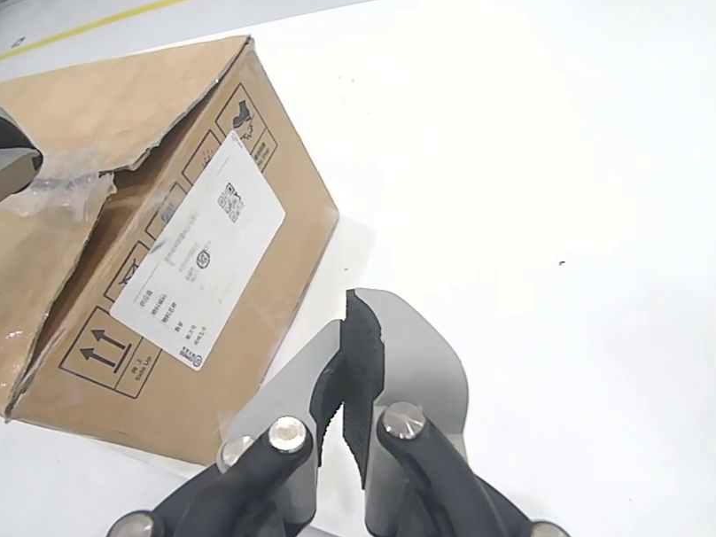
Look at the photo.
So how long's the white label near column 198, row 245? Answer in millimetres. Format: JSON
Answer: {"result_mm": 125}
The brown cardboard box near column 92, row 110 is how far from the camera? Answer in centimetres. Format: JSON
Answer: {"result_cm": 27.1}
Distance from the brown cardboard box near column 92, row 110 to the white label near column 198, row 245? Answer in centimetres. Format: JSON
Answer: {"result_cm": 12.5}
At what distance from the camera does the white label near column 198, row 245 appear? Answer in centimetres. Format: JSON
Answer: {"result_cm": 24.7}
